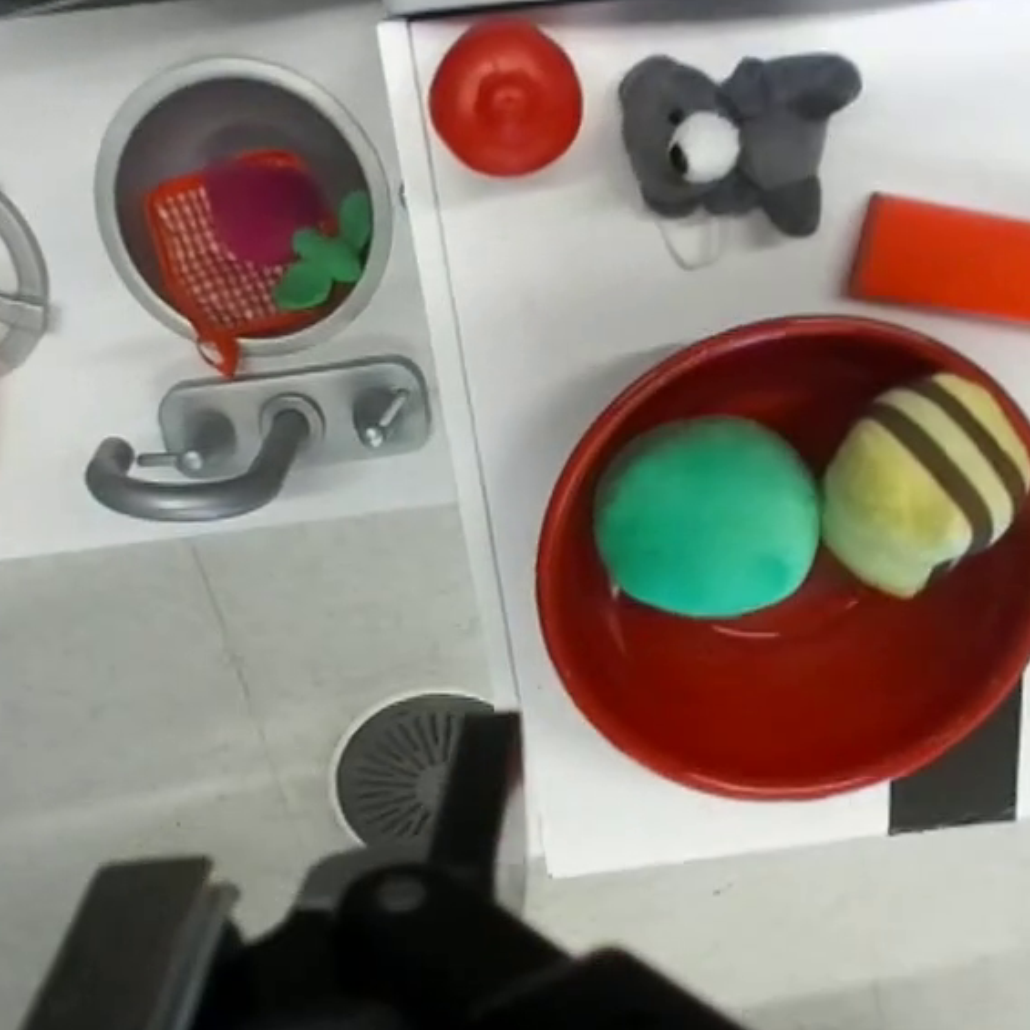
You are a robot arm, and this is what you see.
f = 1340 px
Would you say the red pepper is wider than 0.62 in? (Y/N)
Y
I'm trying to tell which is farther from the camera, the metal faucet or the round green plush at [706, 518].
Measured from the camera, the farther of the metal faucet and the round green plush at [706, 518] is the metal faucet.
Is the red bowl or the grey plush at [735, 141] the nearer one?
Between the red bowl and the grey plush at [735, 141], the lens is nearest to the grey plush.
Which is the closer of the two, the red block or the sink?
Of the red block and the sink, nearest the camera position is the red block.
